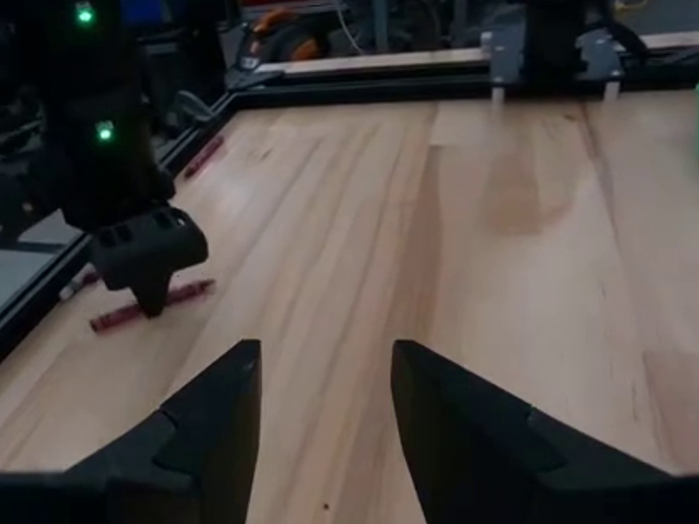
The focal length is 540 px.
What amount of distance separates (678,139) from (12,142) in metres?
0.507

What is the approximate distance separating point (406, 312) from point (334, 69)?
1.546 ft

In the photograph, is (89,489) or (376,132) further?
(376,132)

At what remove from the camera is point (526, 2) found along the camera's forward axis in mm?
563

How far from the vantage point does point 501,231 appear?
406 millimetres

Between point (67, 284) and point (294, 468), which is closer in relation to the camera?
point (294, 468)

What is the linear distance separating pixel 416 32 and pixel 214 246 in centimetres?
309.0

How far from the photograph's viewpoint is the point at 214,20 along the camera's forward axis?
122.16 inches

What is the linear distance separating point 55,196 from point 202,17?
310.1 cm

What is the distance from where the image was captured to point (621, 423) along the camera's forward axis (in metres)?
0.268

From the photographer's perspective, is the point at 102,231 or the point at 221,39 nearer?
the point at 102,231

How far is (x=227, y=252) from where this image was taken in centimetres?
41.9

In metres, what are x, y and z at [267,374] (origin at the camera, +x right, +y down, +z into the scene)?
(-0.048, 0.066, 0.310)

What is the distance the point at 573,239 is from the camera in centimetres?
39.0

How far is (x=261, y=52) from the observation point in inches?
84.17

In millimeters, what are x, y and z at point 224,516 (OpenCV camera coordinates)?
(-16, 33, 67)

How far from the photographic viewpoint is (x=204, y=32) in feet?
9.692

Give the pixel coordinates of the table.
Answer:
(201, 361)
